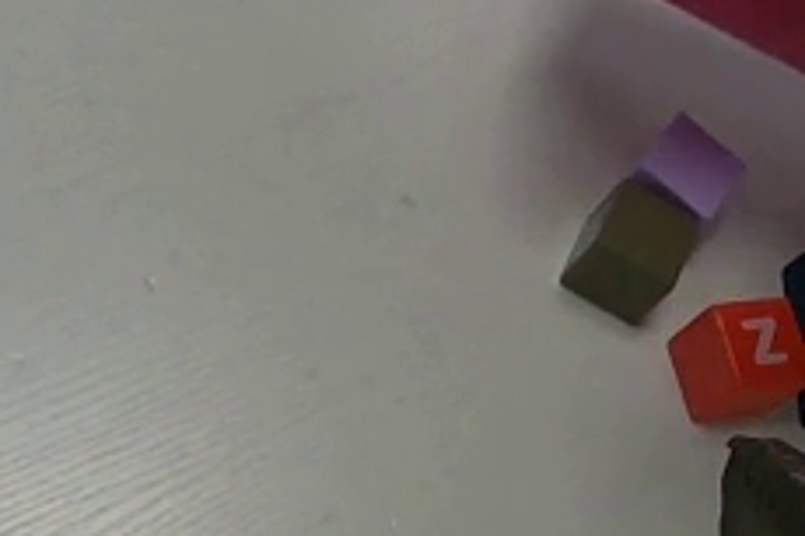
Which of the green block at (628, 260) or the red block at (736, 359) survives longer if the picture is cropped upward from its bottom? The green block.
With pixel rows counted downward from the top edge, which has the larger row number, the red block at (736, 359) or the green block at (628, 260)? The red block.
